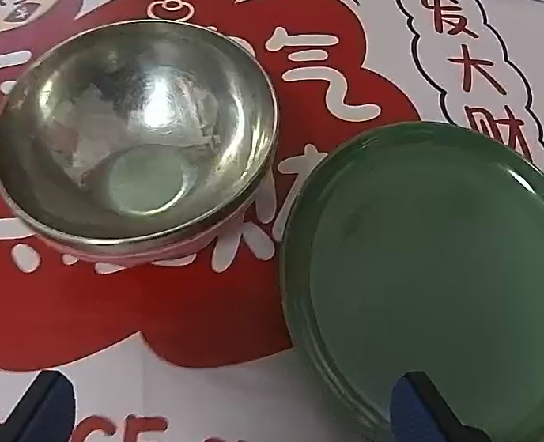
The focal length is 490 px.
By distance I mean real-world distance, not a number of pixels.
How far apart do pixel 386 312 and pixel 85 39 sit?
0.633 ft

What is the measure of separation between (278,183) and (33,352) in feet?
0.498

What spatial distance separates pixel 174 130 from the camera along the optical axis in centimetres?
22.3

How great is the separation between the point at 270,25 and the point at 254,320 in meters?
0.203

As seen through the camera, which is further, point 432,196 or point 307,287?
point 432,196

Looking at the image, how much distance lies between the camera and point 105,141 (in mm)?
217

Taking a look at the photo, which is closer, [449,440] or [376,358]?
[449,440]

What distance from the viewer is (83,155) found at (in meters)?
0.210

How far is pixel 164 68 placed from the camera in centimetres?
21.8

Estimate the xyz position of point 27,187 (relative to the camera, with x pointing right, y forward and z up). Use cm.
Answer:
(-9.8, 17.9, 1.5)

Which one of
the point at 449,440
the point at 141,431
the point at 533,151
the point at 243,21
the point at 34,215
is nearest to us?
the point at 449,440

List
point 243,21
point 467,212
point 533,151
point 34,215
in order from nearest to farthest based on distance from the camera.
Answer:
1. point 34,215
2. point 467,212
3. point 533,151
4. point 243,21

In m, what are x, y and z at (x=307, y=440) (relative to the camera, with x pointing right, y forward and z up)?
(0.017, 0.199, -0.096)

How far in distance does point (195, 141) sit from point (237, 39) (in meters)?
0.120

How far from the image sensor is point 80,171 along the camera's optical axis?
208 mm

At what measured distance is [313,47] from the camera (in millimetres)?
308

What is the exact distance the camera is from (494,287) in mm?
232

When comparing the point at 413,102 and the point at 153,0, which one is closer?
the point at 413,102

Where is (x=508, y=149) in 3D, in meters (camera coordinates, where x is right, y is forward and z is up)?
(0.135, 0.253, 0.042)

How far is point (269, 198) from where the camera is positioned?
25.3 centimetres

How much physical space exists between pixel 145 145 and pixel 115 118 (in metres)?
0.019

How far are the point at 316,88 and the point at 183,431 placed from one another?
0.208 m

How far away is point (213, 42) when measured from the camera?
0.216 m
